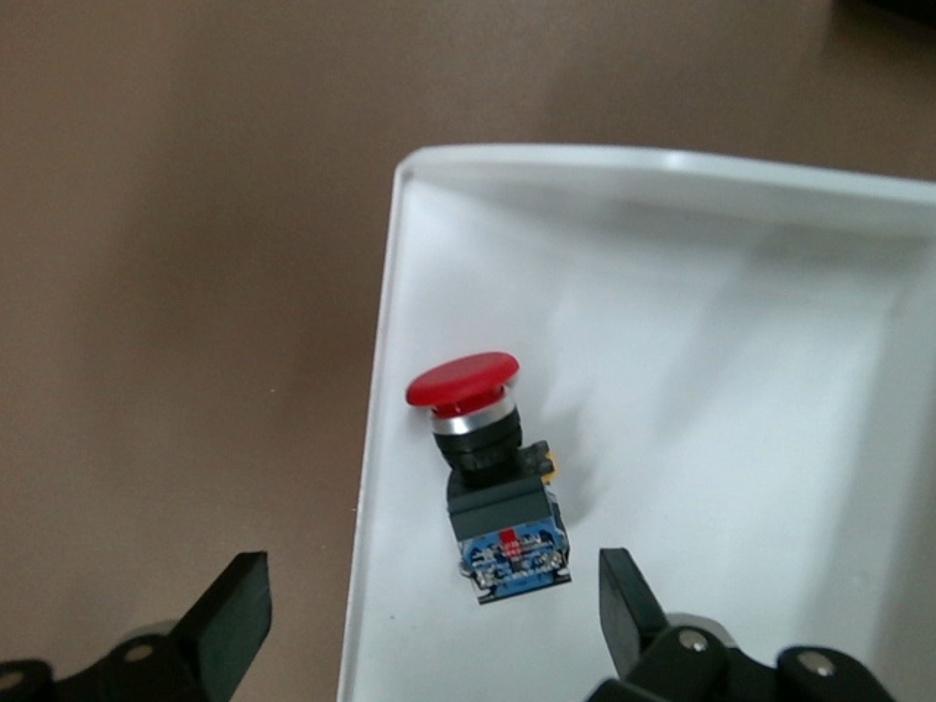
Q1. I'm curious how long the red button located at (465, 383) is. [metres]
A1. About 0.042 metres.

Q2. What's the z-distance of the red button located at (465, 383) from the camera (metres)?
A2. About 0.200 metres.

